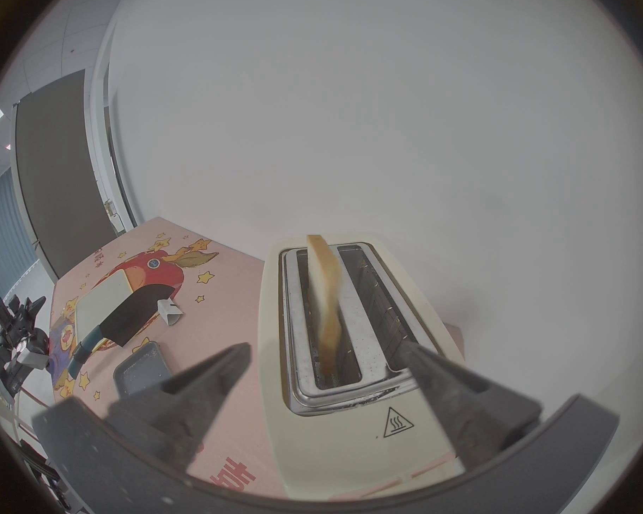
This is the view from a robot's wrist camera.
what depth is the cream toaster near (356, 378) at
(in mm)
90
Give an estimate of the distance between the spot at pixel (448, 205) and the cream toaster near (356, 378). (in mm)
215
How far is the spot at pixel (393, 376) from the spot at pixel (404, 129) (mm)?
232
